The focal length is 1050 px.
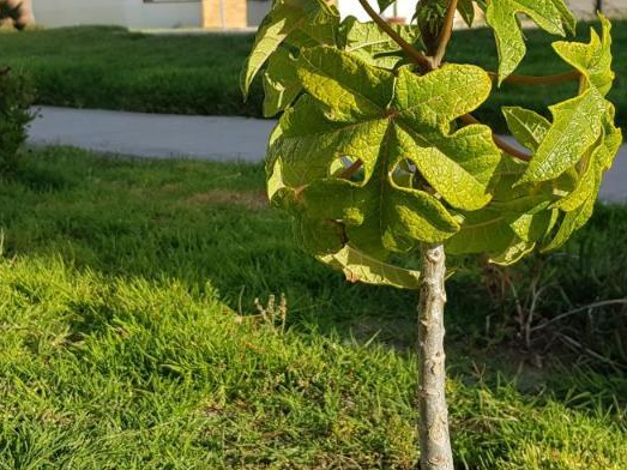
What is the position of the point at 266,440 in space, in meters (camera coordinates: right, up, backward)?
(-0.11, -0.48, -2.51)

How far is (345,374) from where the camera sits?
9.20 feet

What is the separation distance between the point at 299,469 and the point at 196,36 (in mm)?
14016

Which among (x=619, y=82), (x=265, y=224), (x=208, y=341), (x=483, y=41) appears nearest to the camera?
(x=208, y=341)

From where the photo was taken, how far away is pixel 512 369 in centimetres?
291

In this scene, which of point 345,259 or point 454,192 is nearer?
point 454,192

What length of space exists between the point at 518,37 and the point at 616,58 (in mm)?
9261

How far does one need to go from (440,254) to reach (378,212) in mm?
189

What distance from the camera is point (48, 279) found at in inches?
137

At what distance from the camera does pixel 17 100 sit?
5198 mm

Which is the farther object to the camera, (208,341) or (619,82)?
(619,82)

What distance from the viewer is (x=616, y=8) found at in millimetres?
29151

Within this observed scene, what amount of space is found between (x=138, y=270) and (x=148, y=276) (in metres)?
0.10

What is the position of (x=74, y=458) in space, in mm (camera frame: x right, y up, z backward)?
(-513, -478, -2315)

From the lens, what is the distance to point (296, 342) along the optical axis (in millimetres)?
2994

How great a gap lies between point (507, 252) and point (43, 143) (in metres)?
6.26

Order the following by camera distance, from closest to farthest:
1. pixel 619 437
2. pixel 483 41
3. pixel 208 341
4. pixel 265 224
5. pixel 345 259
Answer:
pixel 345 259, pixel 619 437, pixel 208 341, pixel 265 224, pixel 483 41

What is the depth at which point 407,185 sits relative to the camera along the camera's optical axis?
3.79ft

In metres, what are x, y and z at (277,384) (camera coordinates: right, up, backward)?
(-0.09, -0.39, -2.77)

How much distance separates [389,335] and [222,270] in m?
0.72

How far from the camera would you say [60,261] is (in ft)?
12.2

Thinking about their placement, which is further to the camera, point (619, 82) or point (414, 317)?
point (619, 82)

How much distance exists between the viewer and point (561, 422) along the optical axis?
8.01ft
